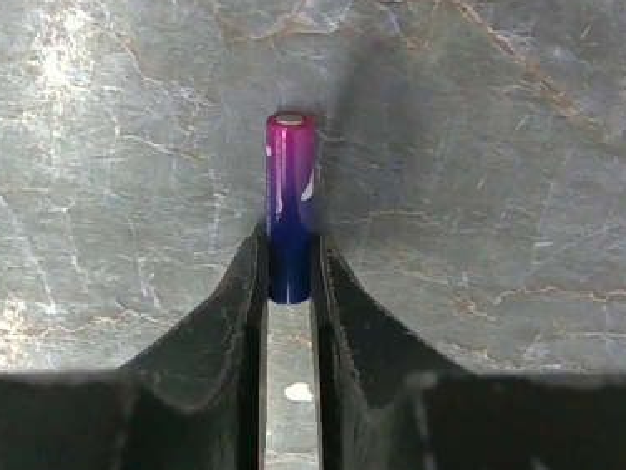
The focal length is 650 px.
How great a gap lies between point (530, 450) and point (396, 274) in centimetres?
12.3

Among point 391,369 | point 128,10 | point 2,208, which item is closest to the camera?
point 391,369

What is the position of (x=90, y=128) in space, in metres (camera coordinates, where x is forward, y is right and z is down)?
(0.139, -0.049, -0.023)

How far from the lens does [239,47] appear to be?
13.1 cm

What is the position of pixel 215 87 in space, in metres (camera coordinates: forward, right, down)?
(0.135, -0.021, -0.031)

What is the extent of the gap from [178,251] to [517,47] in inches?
3.46

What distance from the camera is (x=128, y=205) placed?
0.147 metres

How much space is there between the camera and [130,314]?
6.35 inches

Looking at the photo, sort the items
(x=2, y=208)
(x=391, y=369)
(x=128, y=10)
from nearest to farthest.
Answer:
(x=391, y=369)
(x=128, y=10)
(x=2, y=208)

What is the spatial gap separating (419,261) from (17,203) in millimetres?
94

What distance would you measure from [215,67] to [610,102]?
84mm

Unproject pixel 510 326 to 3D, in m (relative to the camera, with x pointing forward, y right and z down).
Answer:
(0.163, 0.048, 0.022)

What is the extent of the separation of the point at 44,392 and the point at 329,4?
4.27 inches

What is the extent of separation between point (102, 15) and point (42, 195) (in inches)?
1.74

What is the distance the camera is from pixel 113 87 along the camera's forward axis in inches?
5.30

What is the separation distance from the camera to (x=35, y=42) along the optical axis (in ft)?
0.427

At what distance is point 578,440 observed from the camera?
0.112 feet

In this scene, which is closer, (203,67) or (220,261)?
(203,67)

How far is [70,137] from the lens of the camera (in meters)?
0.140

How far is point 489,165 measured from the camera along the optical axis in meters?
0.143

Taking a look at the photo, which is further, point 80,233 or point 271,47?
point 80,233

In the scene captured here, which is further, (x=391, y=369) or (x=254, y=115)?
(x=254, y=115)

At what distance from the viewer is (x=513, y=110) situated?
0.450 ft
